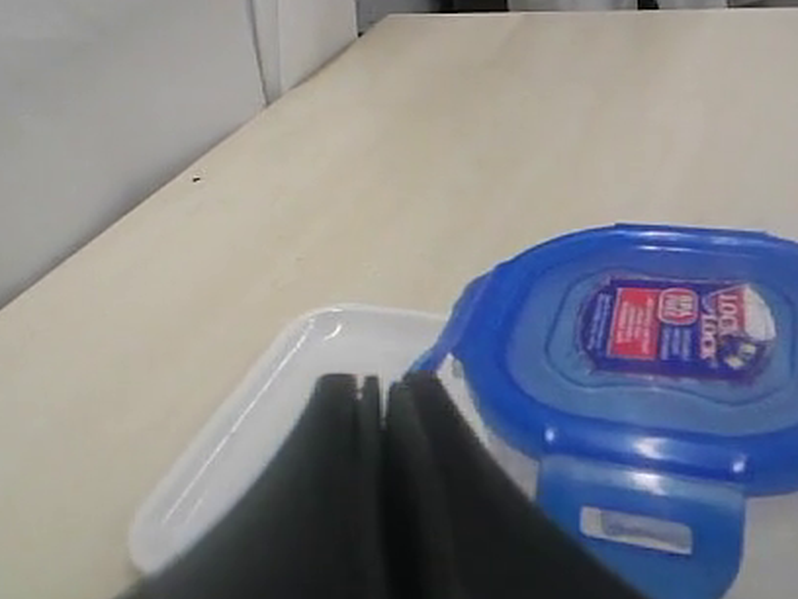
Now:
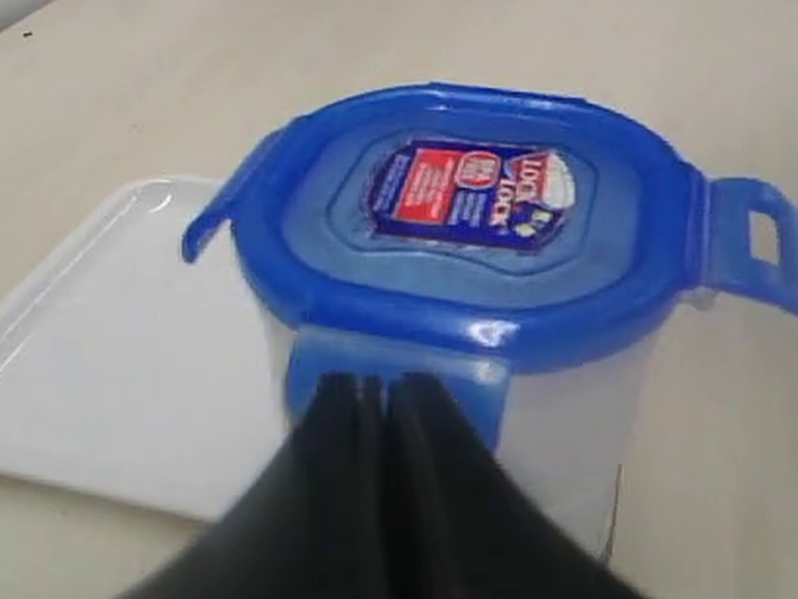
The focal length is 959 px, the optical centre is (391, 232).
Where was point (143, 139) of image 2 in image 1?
[309, 270]
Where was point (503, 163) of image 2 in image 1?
[701, 299]
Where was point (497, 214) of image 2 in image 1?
[705, 348]
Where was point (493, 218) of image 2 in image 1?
[702, 351]
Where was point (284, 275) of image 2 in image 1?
[521, 411]
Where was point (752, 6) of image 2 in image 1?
out of view
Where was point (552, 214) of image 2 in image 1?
[757, 346]
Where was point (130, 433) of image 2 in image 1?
hidden
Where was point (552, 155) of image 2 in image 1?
[746, 289]
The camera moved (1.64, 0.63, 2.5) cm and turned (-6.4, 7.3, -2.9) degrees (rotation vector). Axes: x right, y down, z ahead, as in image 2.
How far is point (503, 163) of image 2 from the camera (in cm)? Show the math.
Match in image 1: (701, 299)
Lens distortion: small
Corrected for the turn = (701, 299) rotated by (6.4, -7.3, 2.9) degrees = (569, 203)
Shift in x = 569 - 503 = 66 px
Pixels from centre = 569 - 391 = 178 px
Depth = (focal length * move right - pixels from centre * move ahead) / shift = (959 * 1.64 - 178 * 2.5) / 66 = (1572.76 - 445) / 66 = 1127.76 / 66 = 17.1 cm
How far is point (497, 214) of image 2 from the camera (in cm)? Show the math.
Match in image 1: (705, 348)
Lens distortion: small
Corrected for the turn = (705, 348) rotated by (6.4, -7.3, 2.9) degrees = (569, 250)
Shift in x = 569 - 497 = 72 px
Pixels from centre = 569 - 391 = 178 px
Depth = (focal length * move right - pixels from centre * move ahead) / shift = (959 * 1.64 - 178 * 2.5) / 72 = (1572.76 - 445) / 72 = 1127.76 / 72 = 15.7 cm
